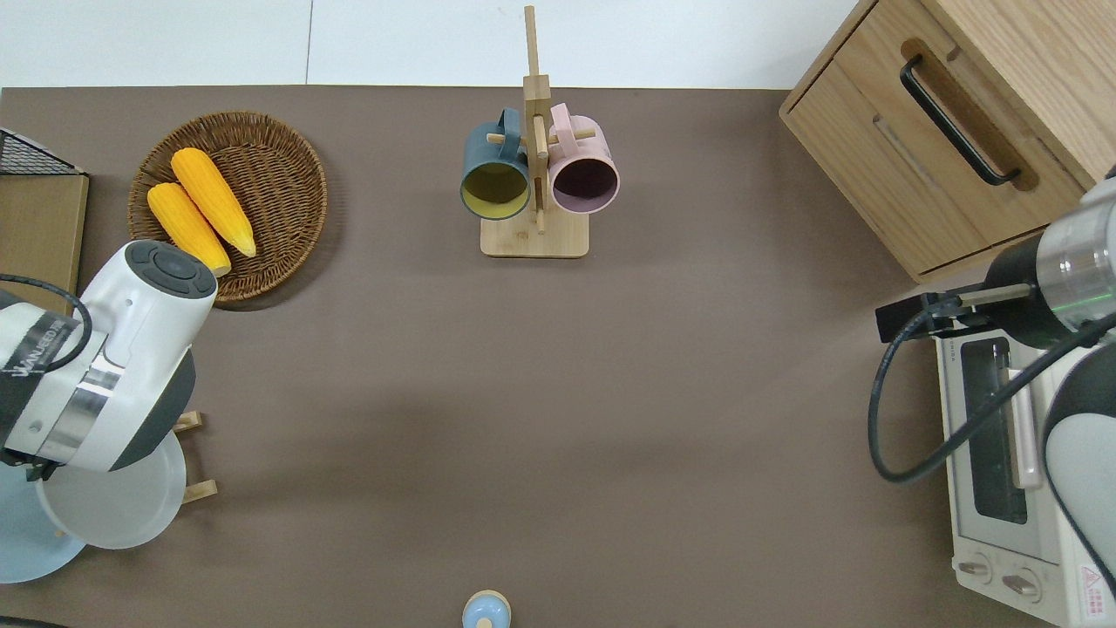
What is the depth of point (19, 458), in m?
0.59
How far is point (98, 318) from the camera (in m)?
0.47
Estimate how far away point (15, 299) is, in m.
0.42
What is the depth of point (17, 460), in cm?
59.1
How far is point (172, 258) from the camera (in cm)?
48.8
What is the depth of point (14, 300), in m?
0.42
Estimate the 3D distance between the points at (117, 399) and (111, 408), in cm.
0.7
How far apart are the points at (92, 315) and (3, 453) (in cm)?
23.3
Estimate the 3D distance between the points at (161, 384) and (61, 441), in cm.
6.8
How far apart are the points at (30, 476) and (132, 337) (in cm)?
33.0
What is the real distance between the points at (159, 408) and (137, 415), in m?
0.02
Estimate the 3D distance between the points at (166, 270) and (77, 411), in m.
0.12
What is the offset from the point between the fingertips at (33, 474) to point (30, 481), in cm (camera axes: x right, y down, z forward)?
0.7, 0.4, -1.1
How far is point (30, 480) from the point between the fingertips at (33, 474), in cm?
1.5
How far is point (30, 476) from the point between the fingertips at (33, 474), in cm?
2.0
